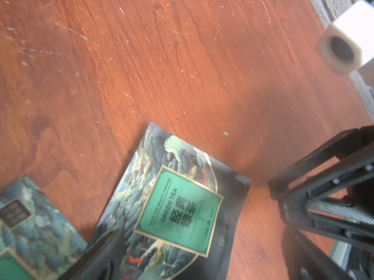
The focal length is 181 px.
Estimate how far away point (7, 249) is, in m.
0.078
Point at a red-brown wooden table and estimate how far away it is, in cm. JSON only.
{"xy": [117, 64], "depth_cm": 13.1}
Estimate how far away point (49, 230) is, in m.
0.086
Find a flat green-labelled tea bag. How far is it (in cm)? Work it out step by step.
Pixel: (178, 209)
Endpoints: (115, 189), (231, 249)
Size in the image = sqrt((231 - 115)^2 + (249 - 189)^2) = 131 px
Physical size ≈ 9.2 cm
Depth = focal length * physical size / size in the image = 181 * 9.2 / 131 = 12.7 cm
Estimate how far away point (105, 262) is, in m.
0.073
